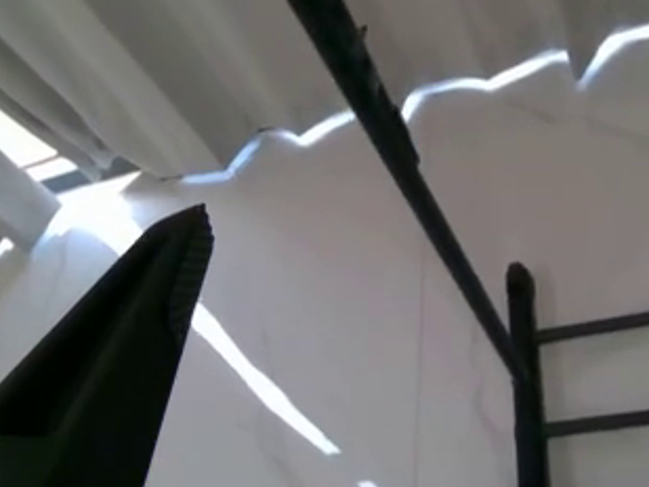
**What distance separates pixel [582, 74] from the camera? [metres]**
1.24

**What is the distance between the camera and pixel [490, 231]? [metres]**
1.12

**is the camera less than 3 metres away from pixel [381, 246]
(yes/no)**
yes

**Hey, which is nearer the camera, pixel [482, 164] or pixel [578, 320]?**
pixel [578, 320]

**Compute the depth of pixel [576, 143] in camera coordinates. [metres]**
1.15

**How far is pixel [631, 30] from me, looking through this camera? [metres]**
1.22

